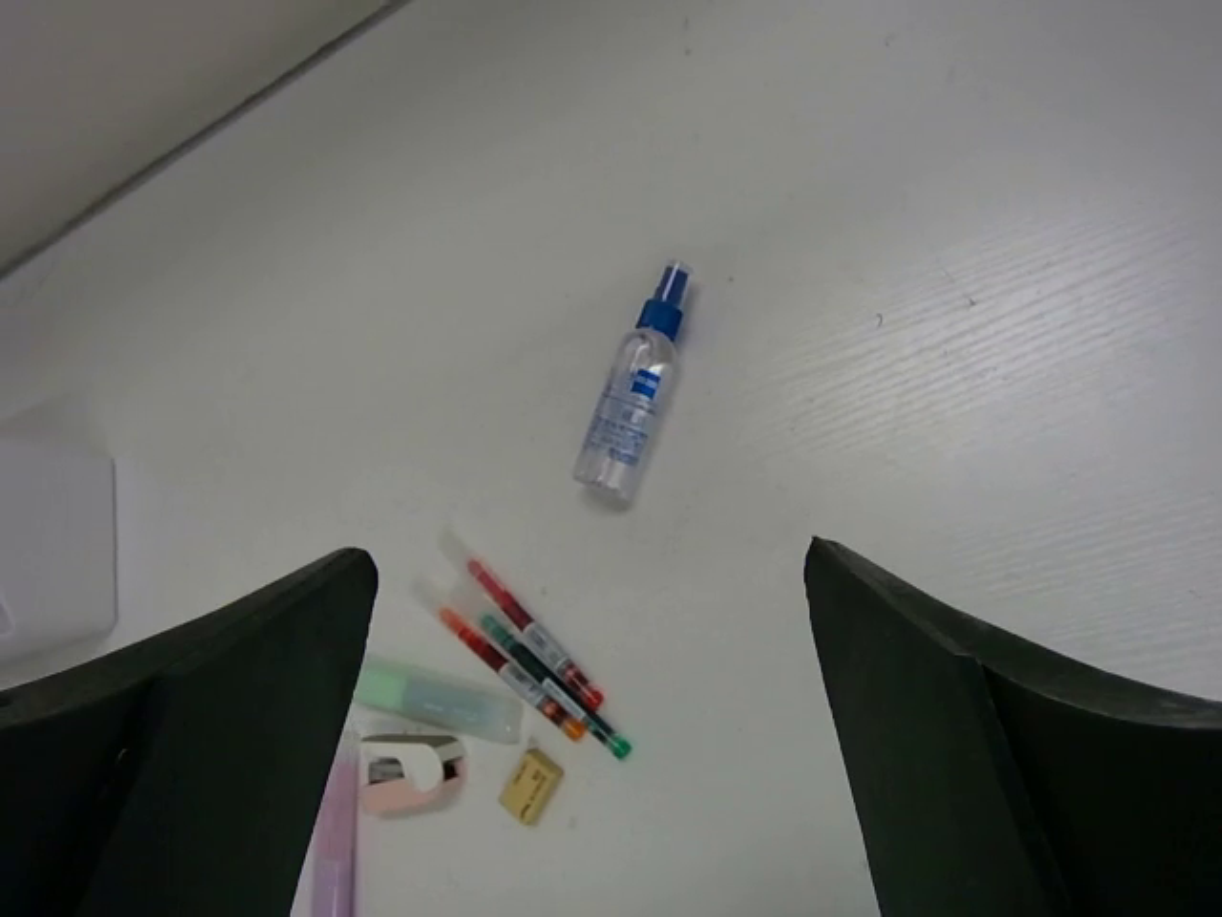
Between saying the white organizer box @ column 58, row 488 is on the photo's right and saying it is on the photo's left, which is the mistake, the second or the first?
the first

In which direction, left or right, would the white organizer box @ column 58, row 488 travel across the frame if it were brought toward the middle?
right

